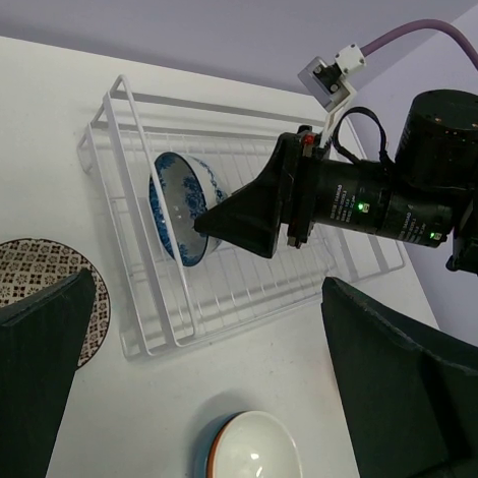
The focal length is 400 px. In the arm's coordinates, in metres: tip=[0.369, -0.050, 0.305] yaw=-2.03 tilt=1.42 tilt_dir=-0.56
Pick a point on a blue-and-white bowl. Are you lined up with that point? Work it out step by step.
Blue-and-white bowl: pixel (180, 205)
Where the gripper would land if it went straight down: (27, 381)
Offset right in the image ~ 0.084 m
Offset up in the image ~ 0.168 m
Image right, in the arm's axes = (cos(yaw), sin(yaw)) = (cos(-2.03), sin(-2.03)) = (-0.443, -0.896)
Image up, in the arm's axes = (-sin(yaw), cos(yaw)) = (0.896, -0.443)
Move = offset right * image right + offset up * image up = 0.084 * (-0.443, -0.896) + 0.168 * (0.896, -0.443) = (0.113, -0.150) m
New position = tip + move = (0.369, -0.050) + (0.113, -0.150) = (0.482, -0.200) m
Distance to move = sqrt(0.113**2 + (-0.150)**2) = 0.188 m
Lined up (within 0.02 m)? 0.188 >= 0.02, so no
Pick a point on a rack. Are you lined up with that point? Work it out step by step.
Rack: pixel (152, 326)
Where the gripper would land if it went straight down: (27, 381)
Offset right in the image ~ 0.117 m
Offset up in the image ~ 0.074 m
Image right, in the arm's axes = (cos(yaw), sin(yaw)) = (cos(-2.03), sin(-2.03)) = (-0.443, -0.896)
Image up, in the arm's axes = (-sin(yaw), cos(yaw)) = (0.896, -0.443)
Move = offset right * image right + offset up * image up = 0.117 * (-0.443, -0.896) + 0.074 * (0.896, -0.443) = (0.014, -0.138) m
New position = tip + move = (0.369, -0.050) + (0.014, -0.138) = (0.383, -0.188) m
Distance to move = sqrt(0.014**2 + (-0.138)**2) = 0.139 m
Lined up (within 0.02 m)? 0.139 >= 0.02, so no
